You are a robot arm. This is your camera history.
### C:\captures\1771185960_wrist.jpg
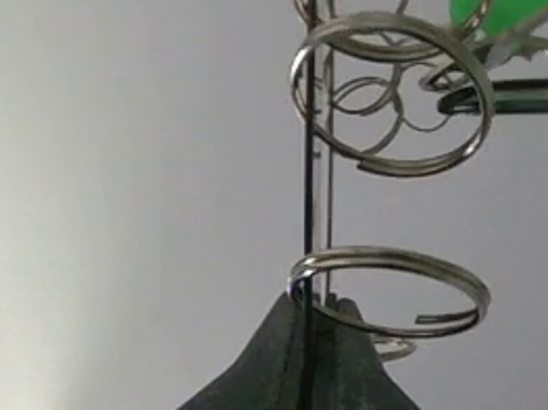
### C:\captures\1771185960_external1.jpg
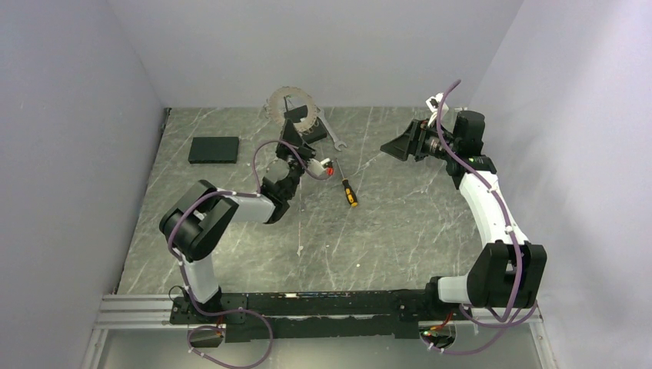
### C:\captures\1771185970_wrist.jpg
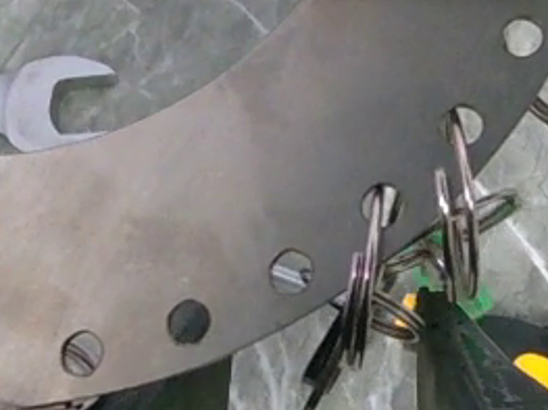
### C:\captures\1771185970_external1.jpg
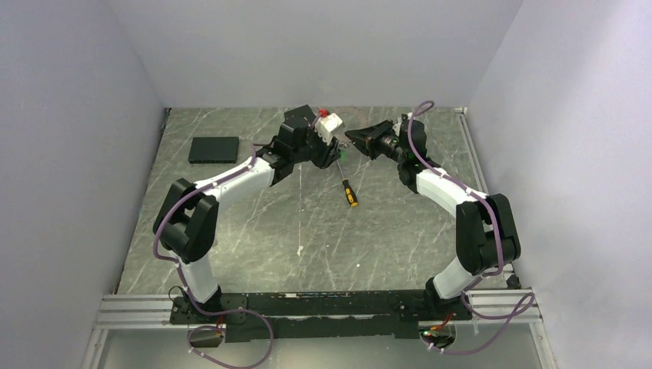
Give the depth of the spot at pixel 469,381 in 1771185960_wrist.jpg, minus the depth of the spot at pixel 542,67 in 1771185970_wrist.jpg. 0.537 m.
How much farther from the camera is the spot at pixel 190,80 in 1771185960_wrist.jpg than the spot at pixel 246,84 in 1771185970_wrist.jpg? 0.390 m.
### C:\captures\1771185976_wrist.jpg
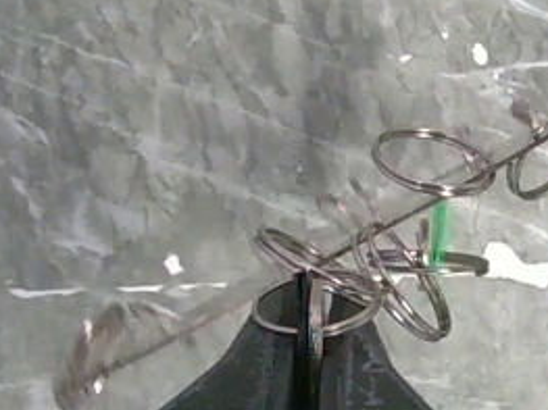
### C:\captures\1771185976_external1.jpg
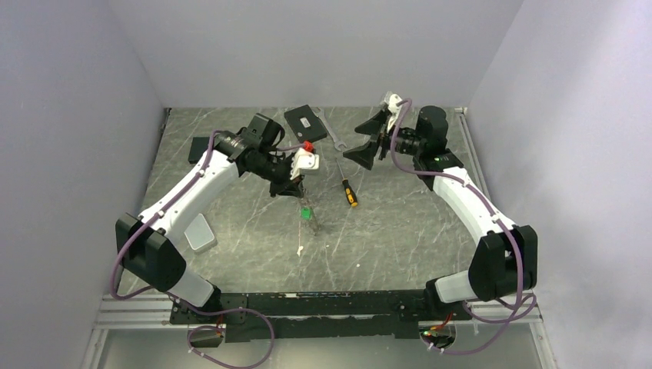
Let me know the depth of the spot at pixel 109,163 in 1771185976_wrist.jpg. 0.352 m.
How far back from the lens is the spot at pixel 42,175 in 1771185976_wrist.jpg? 0.354 m.
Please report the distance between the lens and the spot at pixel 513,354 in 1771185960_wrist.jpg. 0.594 m.
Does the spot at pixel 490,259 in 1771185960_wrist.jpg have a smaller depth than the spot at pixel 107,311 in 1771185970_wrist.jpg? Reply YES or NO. NO.
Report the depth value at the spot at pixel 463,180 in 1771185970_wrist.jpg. 0.090 m.
